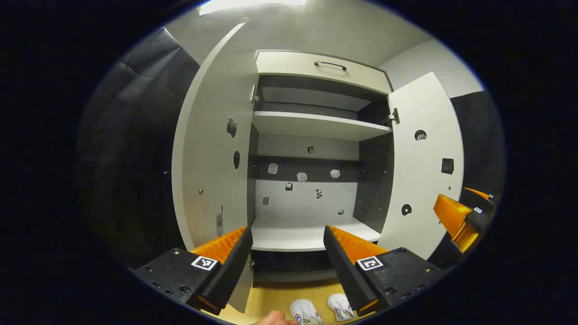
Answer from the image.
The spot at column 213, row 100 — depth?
14.7 cm.
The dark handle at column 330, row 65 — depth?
36.6 cm.
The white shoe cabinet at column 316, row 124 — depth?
42.0 cm.
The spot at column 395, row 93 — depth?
32.9 cm.
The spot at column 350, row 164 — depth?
62.2 cm.
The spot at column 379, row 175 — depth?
45.7 cm.
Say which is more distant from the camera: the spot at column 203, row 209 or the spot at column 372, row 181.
The spot at column 372, row 181.
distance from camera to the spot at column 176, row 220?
53.7 cm.
